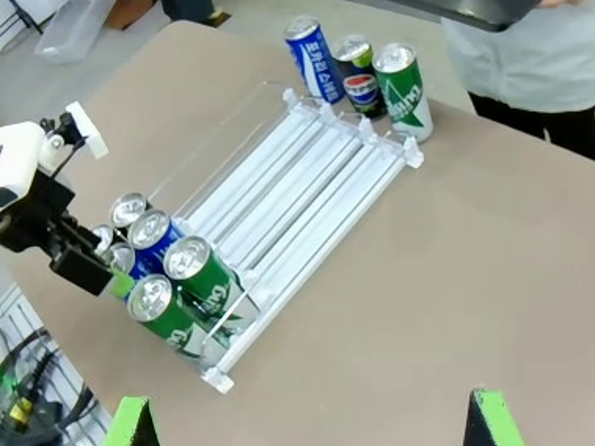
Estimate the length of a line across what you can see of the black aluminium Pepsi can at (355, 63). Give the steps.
Real size ≈ 11.5 cm
Endpoints: (348, 35), (368, 116)
Size in the image = √((368 − 348)² + (116 − 35)²) = 83 px
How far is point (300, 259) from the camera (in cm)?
68.1
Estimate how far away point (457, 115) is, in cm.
73.5
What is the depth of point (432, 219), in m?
0.659
